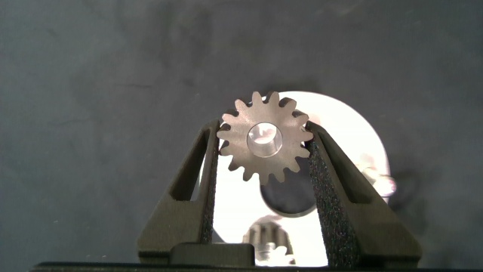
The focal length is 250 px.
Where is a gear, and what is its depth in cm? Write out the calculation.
Pixel: (259, 150)
Endpoints: (220, 128), (301, 145)
Size in the image = √((301 − 220)² + (145 − 128)²) = 83 px
Actual size ≈ 3.6 cm
Depth = focal length × actual size ÷ size in the image = 250 × 3.6 ÷ 83 = 10.8 cm
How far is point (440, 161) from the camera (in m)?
0.18
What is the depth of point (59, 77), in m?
0.19
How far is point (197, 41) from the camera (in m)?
0.18
